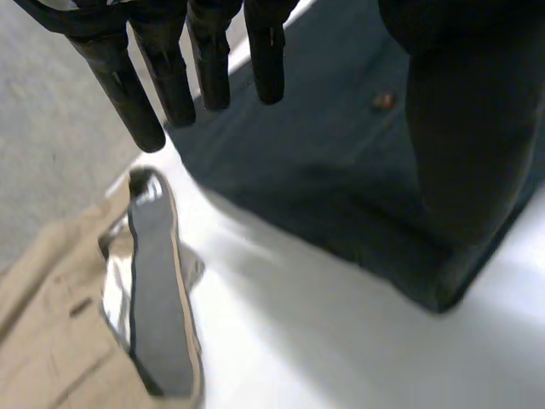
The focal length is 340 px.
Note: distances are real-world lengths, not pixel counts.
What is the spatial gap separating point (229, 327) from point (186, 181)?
21.5cm

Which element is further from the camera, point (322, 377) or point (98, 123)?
point (98, 123)

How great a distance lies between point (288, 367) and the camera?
152mm

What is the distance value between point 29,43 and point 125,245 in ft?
1.395

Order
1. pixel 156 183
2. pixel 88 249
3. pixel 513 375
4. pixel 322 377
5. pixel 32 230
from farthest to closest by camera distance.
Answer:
pixel 32 230
pixel 156 183
pixel 88 249
pixel 322 377
pixel 513 375

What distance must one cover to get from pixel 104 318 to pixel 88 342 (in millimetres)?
19

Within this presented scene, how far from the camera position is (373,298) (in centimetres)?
15.0

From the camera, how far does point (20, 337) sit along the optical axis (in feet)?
0.919

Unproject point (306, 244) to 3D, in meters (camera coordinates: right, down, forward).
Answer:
(0.019, 0.022, 0.197)

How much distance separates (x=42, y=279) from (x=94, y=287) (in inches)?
3.91

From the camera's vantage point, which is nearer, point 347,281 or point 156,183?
point 347,281

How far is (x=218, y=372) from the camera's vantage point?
0.171 meters

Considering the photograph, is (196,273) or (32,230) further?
(32,230)

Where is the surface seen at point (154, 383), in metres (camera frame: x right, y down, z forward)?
(-0.065, 0.096, 0.182)

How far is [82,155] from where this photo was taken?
578 mm

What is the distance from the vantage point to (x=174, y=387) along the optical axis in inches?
6.84

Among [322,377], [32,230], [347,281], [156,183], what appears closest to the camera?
[322,377]

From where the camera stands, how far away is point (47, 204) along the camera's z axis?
562 mm

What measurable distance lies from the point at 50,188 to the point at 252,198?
1.547ft

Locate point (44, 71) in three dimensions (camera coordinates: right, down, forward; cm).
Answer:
(-36.5, -21.7, 52.8)

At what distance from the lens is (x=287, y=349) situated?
0.158m

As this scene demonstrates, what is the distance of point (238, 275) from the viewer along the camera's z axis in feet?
0.701

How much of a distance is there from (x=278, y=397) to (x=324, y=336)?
0.033 metres
